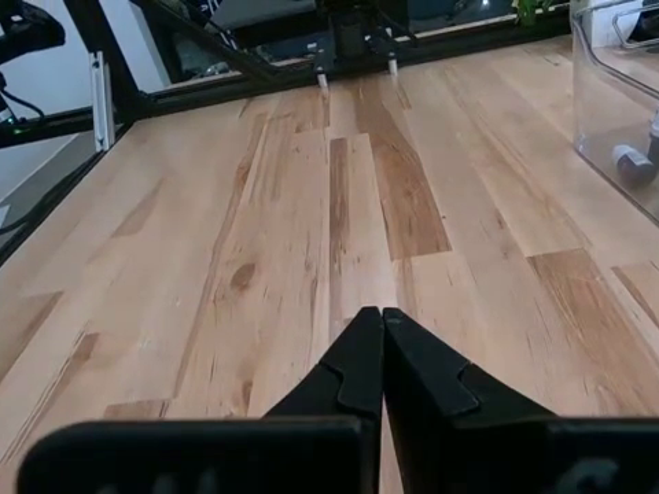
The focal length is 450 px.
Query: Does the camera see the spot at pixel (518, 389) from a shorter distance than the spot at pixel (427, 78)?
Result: Yes
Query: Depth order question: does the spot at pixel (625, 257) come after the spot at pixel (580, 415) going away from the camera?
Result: Yes
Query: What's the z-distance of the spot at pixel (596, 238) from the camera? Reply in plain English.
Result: Measured from the camera, the spot at pixel (596, 238) is 29.5 cm away.
